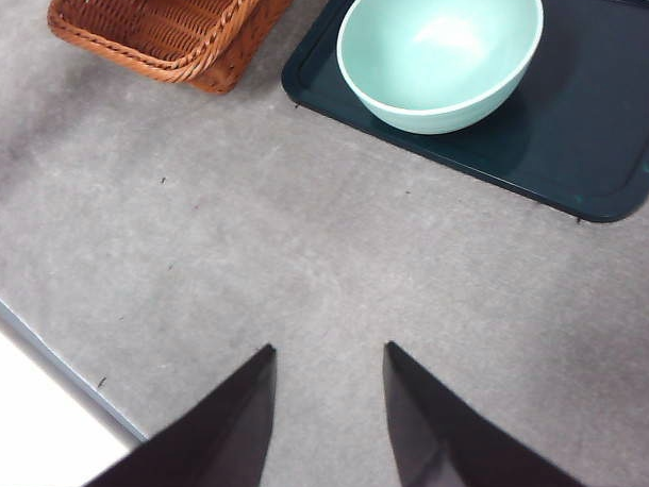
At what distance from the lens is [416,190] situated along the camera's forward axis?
0.32 metres

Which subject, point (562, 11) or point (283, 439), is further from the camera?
point (562, 11)

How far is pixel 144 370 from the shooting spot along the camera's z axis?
0.33m

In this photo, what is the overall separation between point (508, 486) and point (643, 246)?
0.26m

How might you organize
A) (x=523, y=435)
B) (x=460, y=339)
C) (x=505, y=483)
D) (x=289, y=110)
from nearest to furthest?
(x=505, y=483) → (x=523, y=435) → (x=460, y=339) → (x=289, y=110)

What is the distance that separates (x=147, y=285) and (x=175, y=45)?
8.54 inches

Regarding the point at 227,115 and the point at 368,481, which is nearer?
the point at 368,481

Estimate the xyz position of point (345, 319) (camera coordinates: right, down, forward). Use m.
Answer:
(0.013, 0.048, 0.303)

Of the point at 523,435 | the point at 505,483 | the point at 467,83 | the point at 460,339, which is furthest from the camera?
the point at 467,83

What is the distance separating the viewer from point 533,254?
28.4cm

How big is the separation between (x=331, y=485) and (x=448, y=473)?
0.22 m

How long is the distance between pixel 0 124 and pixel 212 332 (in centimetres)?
33.0

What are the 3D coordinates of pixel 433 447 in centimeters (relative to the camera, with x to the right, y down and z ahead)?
(1.8, 3.4, 8.1)

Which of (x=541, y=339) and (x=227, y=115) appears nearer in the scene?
(x=541, y=339)

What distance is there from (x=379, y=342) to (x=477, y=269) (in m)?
0.07

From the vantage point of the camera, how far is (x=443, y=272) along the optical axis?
0.29 m

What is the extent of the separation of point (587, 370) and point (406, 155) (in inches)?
6.75

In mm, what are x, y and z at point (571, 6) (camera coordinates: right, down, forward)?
(171, -164, 332)

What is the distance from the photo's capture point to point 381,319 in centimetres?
29.6

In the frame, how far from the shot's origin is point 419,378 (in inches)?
3.94

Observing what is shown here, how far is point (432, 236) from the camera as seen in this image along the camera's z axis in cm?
30.6

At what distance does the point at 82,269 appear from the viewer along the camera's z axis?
1.237 ft

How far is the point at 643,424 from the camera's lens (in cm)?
24.0
